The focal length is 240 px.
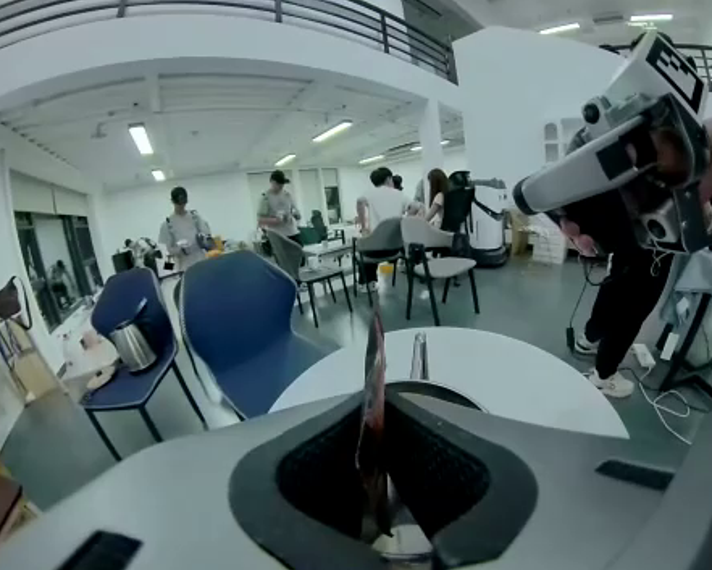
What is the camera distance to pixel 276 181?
3152 millimetres

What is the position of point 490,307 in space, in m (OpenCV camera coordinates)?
(1.273, 0.225, 2.128)

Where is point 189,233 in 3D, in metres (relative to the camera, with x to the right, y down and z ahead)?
(-1.929, -0.579, 2.514)

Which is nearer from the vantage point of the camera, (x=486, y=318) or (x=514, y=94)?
(x=486, y=318)

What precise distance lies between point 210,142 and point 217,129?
71.3cm

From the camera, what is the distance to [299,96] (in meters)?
3.21

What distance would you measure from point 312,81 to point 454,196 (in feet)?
8.55

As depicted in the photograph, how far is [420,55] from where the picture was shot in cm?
334.4

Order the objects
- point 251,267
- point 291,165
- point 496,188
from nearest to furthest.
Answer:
1. point 251,267
2. point 496,188
3. point 291,165

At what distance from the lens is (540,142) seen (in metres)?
2.87

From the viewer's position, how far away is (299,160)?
19.218ft

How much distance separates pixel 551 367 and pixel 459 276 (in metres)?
2.71

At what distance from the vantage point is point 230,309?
882mm

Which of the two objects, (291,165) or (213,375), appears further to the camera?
(291,165)

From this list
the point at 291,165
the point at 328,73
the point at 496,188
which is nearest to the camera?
the point at 328,73

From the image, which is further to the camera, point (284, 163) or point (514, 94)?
point (284, 163)

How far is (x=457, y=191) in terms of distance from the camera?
7.640ft

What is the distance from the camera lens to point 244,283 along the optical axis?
94.0 cm

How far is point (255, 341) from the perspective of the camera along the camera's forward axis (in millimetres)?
969

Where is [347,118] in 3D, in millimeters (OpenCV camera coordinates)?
(-203, -3360, 4337)

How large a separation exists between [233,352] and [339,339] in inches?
45.65

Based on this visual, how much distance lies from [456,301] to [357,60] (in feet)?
10.39

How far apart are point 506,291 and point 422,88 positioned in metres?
3.33
